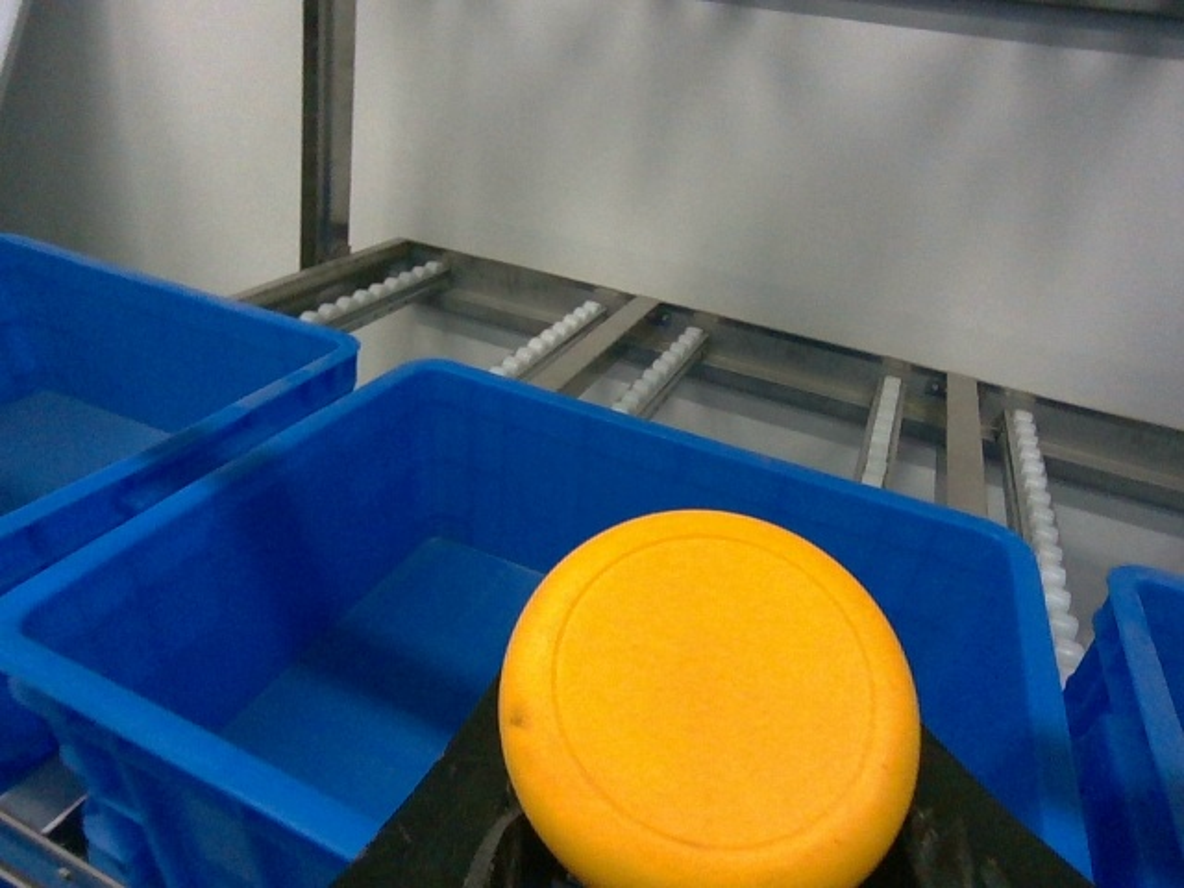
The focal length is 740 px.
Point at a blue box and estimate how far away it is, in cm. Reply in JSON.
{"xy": [339, 574], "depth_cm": 50.5}
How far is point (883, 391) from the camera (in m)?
0.978
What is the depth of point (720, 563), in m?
0.069
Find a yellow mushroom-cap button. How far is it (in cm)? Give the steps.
Position in the image: (709, 716)
Opposite edges: (500, 699), (916, 699)
Span in the image = 916 - 500 = 416 px
True span ≈ 3.6 cm
Depth = focal length · true span / span in the image = 740 · 3.6 / 416 = 6.4 cm
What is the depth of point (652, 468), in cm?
49.4
